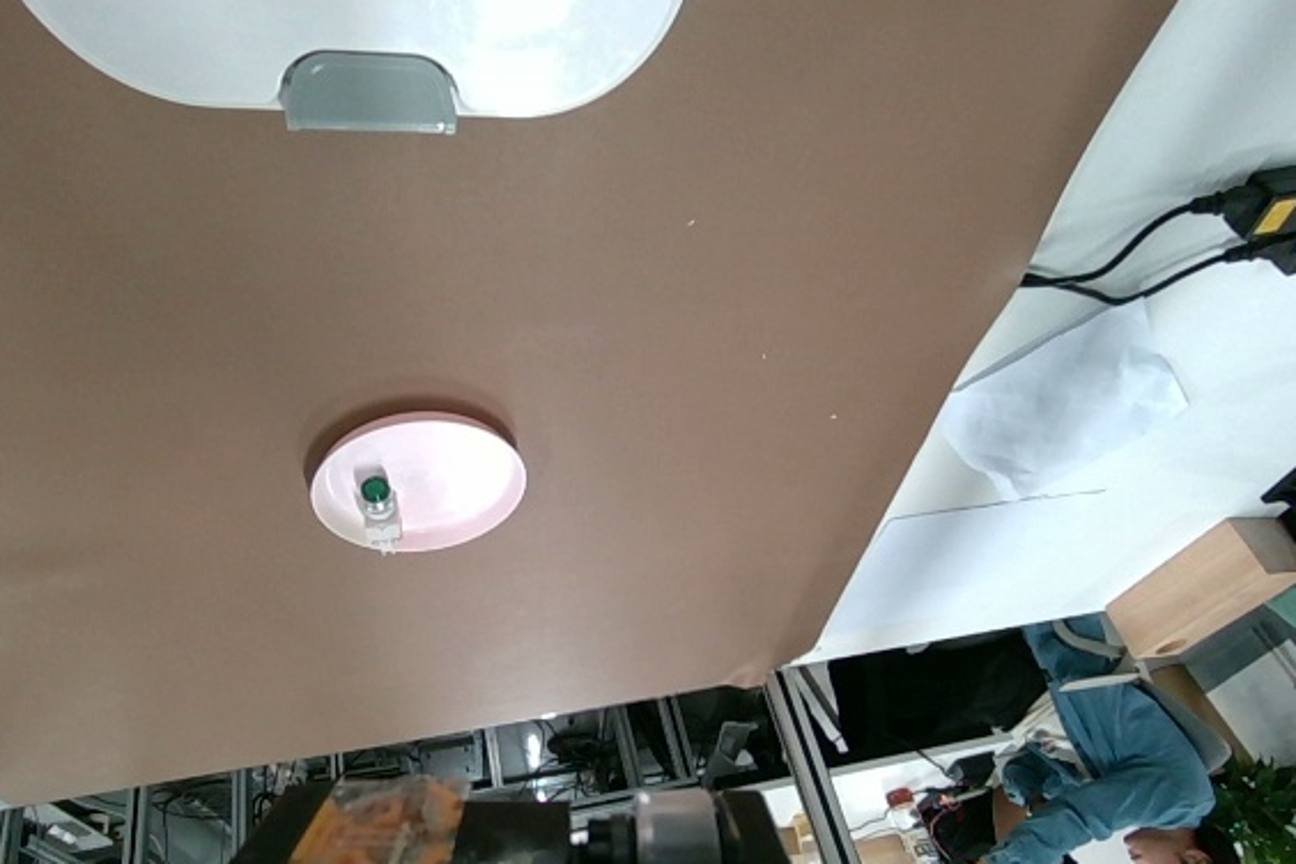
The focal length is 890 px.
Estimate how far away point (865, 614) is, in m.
1.214
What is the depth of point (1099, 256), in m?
0.721
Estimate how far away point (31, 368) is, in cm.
59.6
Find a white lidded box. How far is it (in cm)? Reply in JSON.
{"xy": [345, 14], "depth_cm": 30.8}
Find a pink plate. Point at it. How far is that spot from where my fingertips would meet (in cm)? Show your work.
Where the fingertips would meet: at (523, 856), depth ≈ 16.4 cm
Pink plate: at (453, 479), depth ≈ 77.2 cm
Forward = object depth - fingertip depth = 77.2 - 16.4 = 60.8 cm
Right of the fingertips ≈ -9.8 cm
Down from the fingertips ≈ -9.8 cm
Total distance = √(forward² + right² + down²) = √(60.8² + (-9.8)² + (-9.8)²) = 62.4 cm
